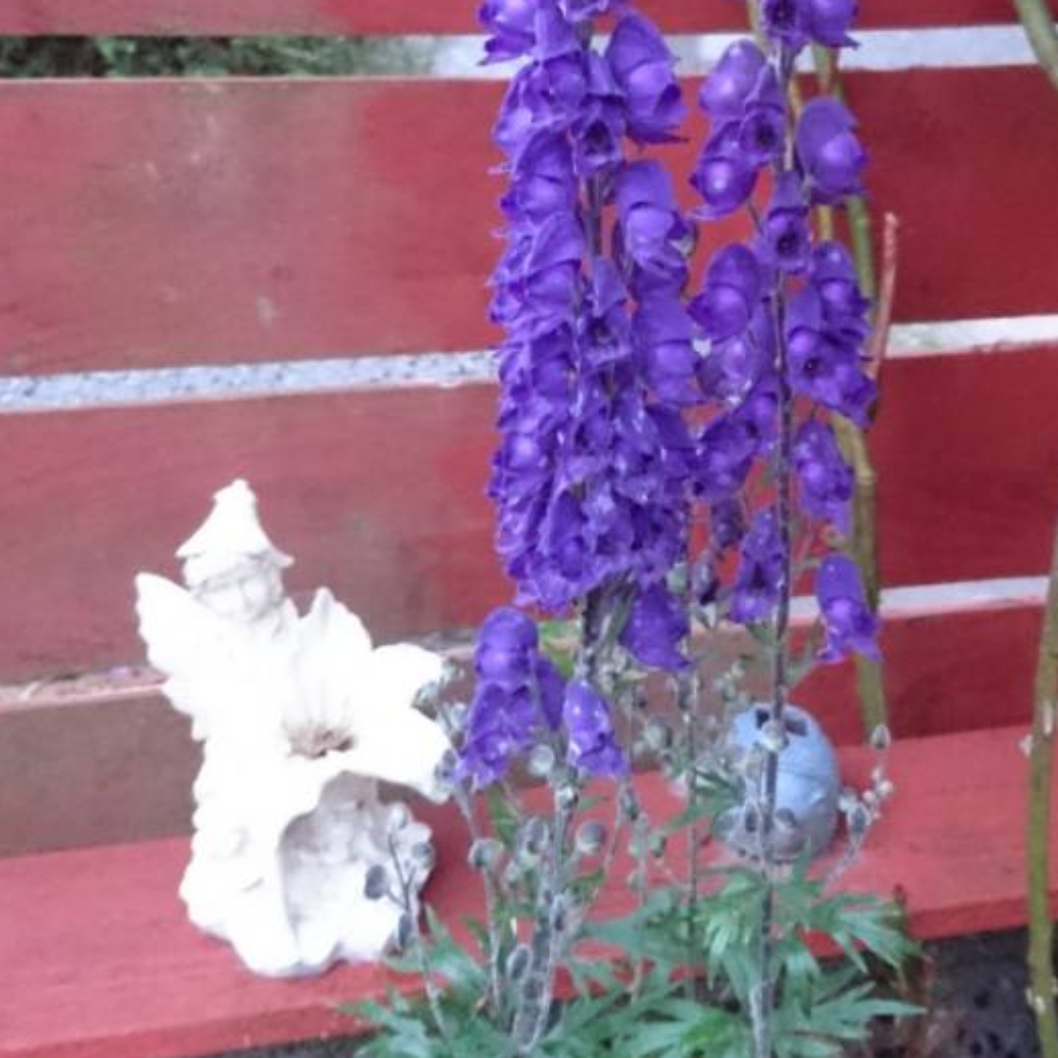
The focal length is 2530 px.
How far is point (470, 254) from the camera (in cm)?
111.6
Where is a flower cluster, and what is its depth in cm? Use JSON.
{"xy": [576, 217], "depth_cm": 76.5}
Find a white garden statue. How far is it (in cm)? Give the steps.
Pixel: (291, 748)
Edge pixels: (229, 487), (340, 956)
Size in the image = √((340 - 229)² + (956 - 487)²) = 482 px
True size ≈ 19.1 cm
Depth = focal length × true size / size in the image = 2530 × 19.1 / 482 = 100.3 cm
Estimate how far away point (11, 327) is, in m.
1.061
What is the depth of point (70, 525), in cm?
109.0
